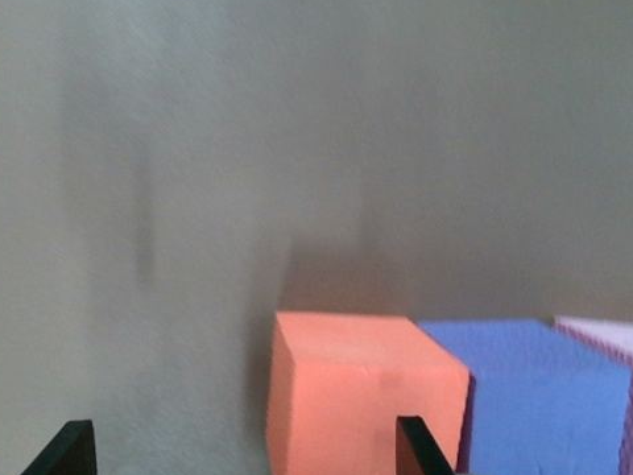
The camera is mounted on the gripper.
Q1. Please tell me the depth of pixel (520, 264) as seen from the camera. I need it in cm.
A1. 24.6

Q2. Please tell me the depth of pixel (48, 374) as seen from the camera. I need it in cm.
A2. 21.1

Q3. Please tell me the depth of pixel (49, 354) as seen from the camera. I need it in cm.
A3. 20.9

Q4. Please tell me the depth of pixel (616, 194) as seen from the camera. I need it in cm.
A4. 25.1

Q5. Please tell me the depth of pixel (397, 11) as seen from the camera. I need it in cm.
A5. 21.7

